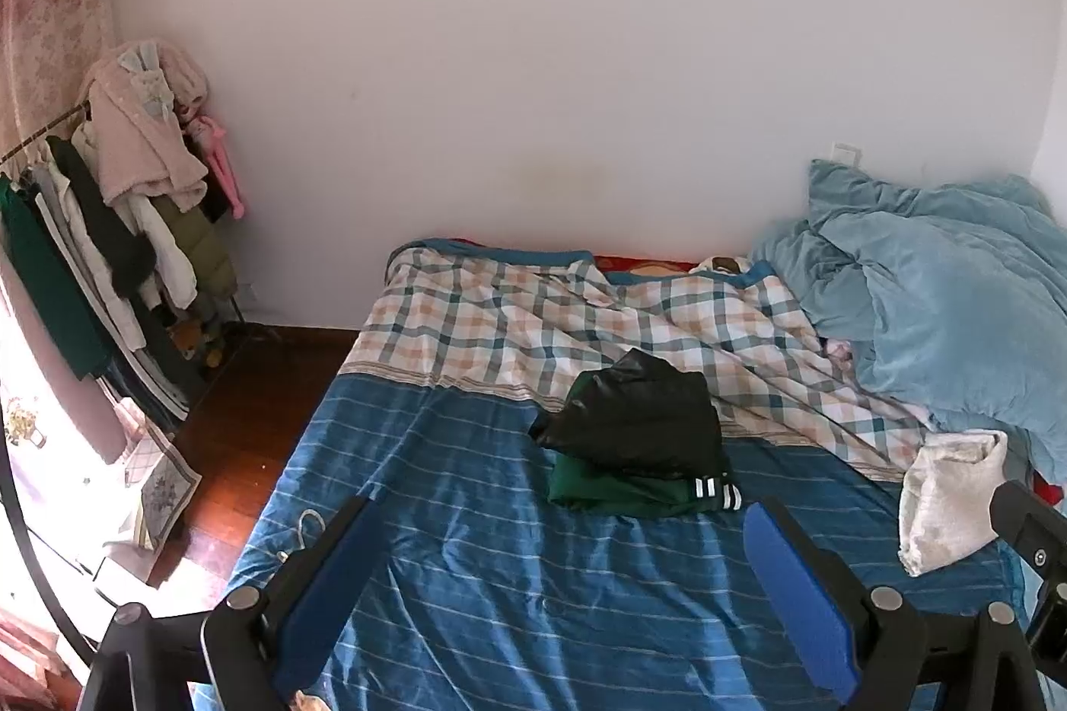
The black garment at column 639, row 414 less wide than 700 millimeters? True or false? true
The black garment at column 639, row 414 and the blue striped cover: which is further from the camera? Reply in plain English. Probably the black garment.
